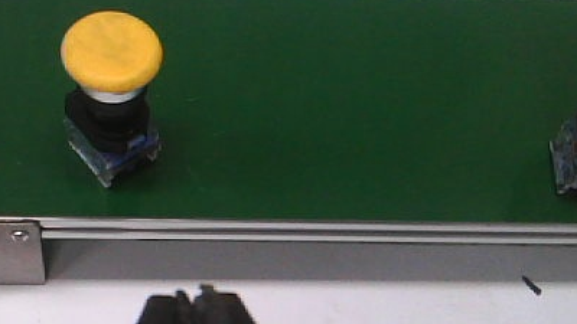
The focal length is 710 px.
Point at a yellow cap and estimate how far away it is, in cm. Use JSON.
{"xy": [111, 51], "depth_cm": 26.5}
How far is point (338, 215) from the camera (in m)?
0.33
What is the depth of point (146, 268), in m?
0.38
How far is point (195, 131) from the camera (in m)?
0.34
